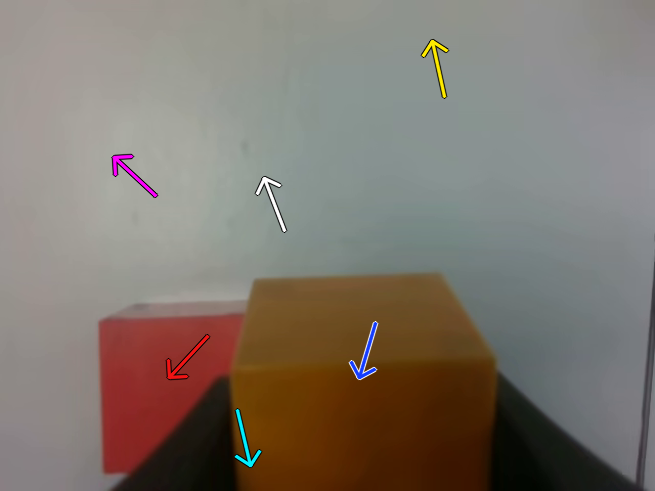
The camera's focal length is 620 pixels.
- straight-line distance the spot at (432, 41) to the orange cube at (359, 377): 15.0cm
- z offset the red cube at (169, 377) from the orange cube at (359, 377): 7.4cm
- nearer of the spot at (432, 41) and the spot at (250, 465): The spot at (250, 465)
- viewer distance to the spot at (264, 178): 20.4cm
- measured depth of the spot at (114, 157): 19.8cm
